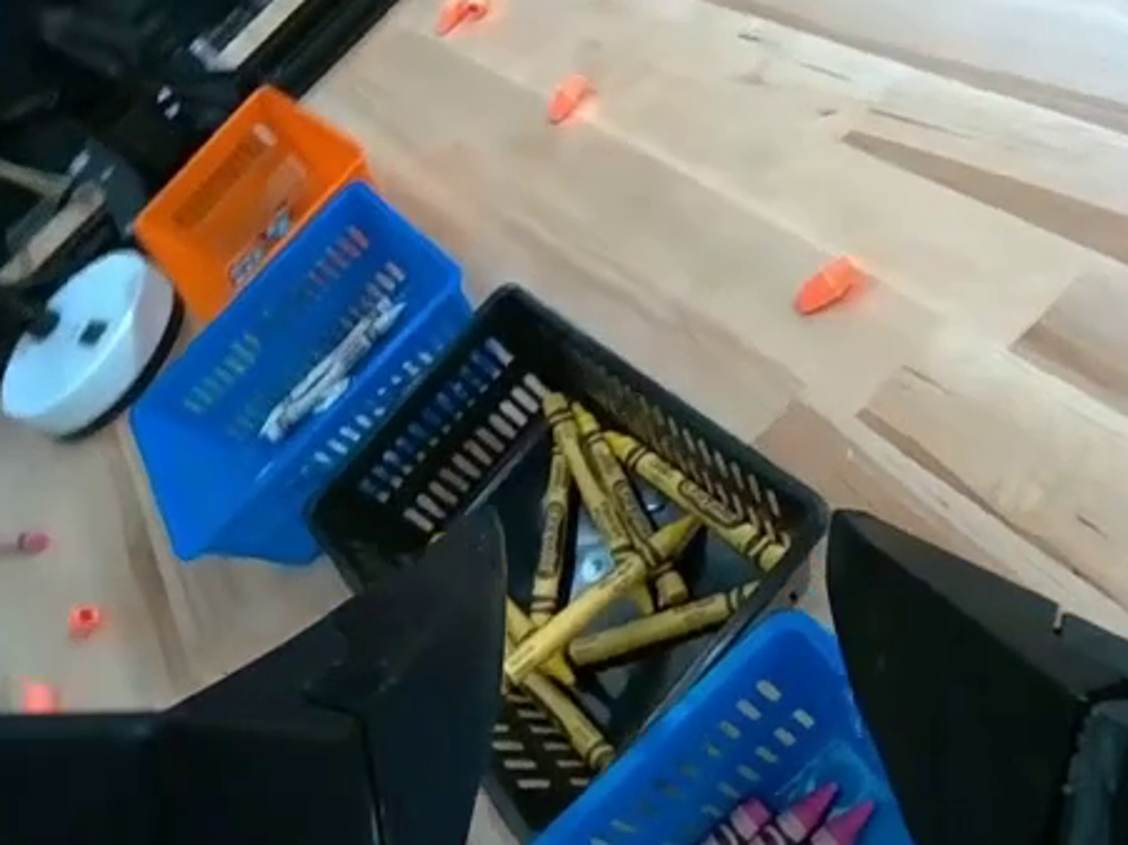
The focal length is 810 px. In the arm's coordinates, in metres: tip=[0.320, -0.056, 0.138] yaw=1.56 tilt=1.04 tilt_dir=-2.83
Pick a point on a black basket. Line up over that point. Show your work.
Black basket: at (451, 456)
Going straight down, the gripper lands at: (902, 747)
Error right in the picture ≈ -0.139 m
Error up in the picture ≈ 0.112 m
Picture right, in the arm's axes = (cos(yaw), sin(yaw)) = (cos(1.56), sin(1.56)) = (0.011, 1.000)
Picture up, in the arm's axes = (-sin(yaw), cos(yaw)) = (-1.000, 0.011)
Move = error right × picture right + error up × picture up = -0.139 × (0.011, 1.000) + 0.112 × (-1.000, 0.011) = (-0.114, -0.138) m
New position = tip + move = (0.320, -0.056) + (-0.114, -0.138) = (0.206, -0.194) m
Length of the move = √((-0.114)² + (-0.138)²) = 0.179 m
Lined up to begin with (within 0.02 m)? 0.179 ≥ 0.02, so no
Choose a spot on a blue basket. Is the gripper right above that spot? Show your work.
Blue basket: at (233, 516)
Going straight down, the gripper lands at: (902, 747)
Error right in the picture ≈ -0.215 m
Error up in the picture ≈ 0.091 m
Picture right, in the arm's axes = (cos(yaw), sin(yaw)) = (cos(1.56), sin(1.56)) = (0.011, 1.000)
Picture up, in the arm's axes = (-sin(yaw), cos(yaw)) = (-1.000, 0.011)
Move = error right × picture right + error up × picture up = -0.215 × (0.011, 1.000) + 0.091 × (-1.000, 0.011) = (-0.093, -0.214) m
New position = tip + move = (0.320, -0.056) + (-0.093, -0.214) = (0.227, -0.270) m
Length of the move = √((-0.093)² + (-0.214)²) = 0.233 m
Lined up (within 0.02 m)? 0.233 ≥ 0.02, so no
